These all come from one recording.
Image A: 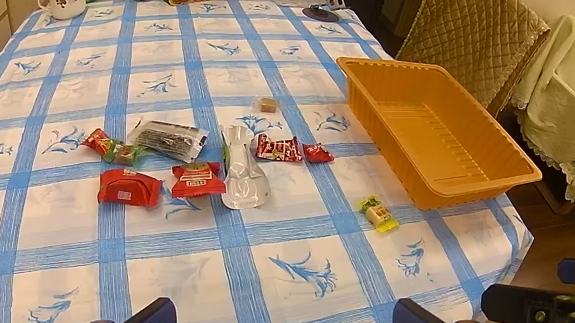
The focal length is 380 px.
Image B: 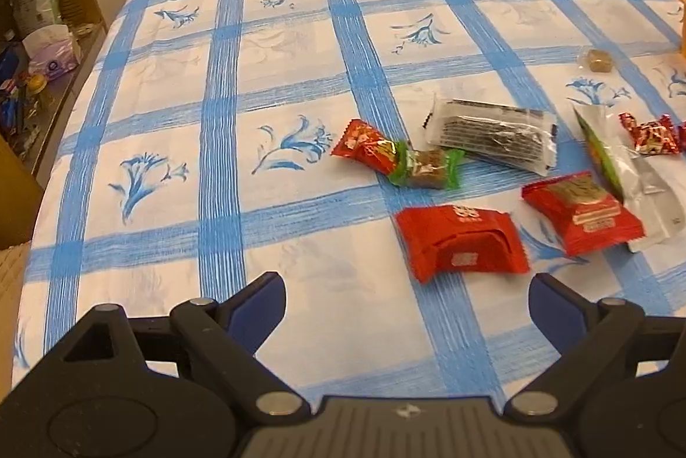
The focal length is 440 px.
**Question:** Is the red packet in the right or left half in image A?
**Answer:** Left.

